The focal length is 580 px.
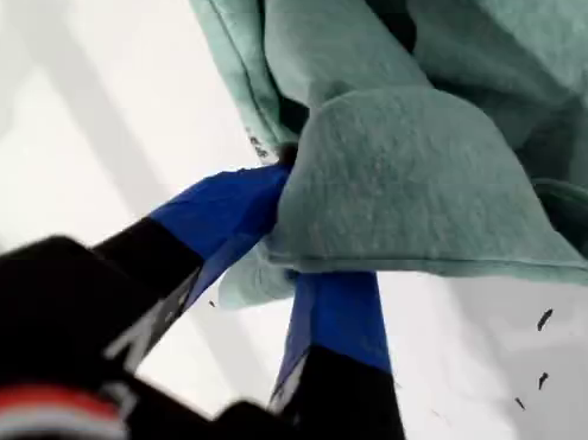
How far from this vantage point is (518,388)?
24.4 cm

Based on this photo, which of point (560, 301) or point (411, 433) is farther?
point (411, 433)

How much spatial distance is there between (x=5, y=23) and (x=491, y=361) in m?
0.26

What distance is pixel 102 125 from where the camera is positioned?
0.924ft

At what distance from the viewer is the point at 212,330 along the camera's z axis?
0.32m

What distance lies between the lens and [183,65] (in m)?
0.24

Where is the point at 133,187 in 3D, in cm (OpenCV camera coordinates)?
(-8.0, -1.6, 29.5)

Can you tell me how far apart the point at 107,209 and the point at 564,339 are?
22.8 centimetres

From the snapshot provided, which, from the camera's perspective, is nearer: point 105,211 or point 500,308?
point 500,308

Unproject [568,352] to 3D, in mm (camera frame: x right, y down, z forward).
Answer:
(106, 51, 222)

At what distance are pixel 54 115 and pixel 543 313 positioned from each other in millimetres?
241

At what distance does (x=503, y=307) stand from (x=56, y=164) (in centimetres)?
23.2

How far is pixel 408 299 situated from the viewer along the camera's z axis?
0.24 metres

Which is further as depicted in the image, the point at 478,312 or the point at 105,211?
the point at 105,211

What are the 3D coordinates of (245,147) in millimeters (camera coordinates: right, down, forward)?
(-21, -31, 249)

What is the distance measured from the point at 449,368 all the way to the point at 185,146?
0.502 ft

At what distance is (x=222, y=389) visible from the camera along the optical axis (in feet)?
1.12

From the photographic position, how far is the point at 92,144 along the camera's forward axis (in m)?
0.29

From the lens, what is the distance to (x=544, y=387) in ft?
0.78

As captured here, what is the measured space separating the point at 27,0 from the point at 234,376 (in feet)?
0.70

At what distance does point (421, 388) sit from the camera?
26.9cm
